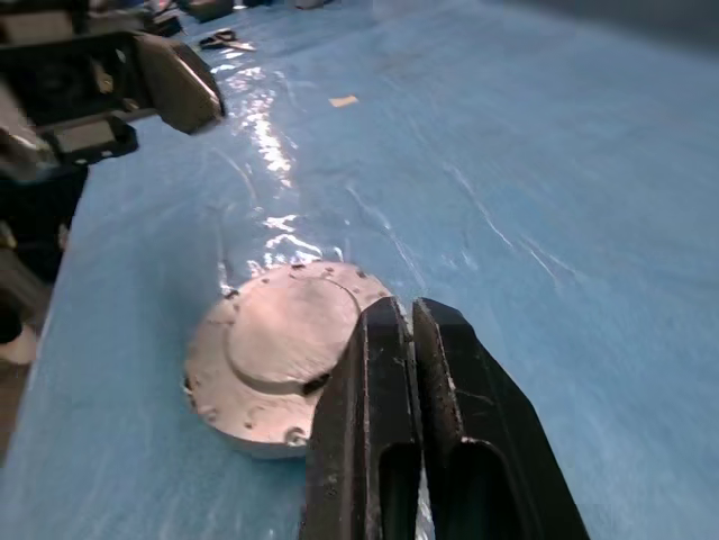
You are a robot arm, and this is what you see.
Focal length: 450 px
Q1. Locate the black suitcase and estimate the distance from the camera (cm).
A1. not in the image

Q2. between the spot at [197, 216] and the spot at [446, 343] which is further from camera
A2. spot at [197, 216]

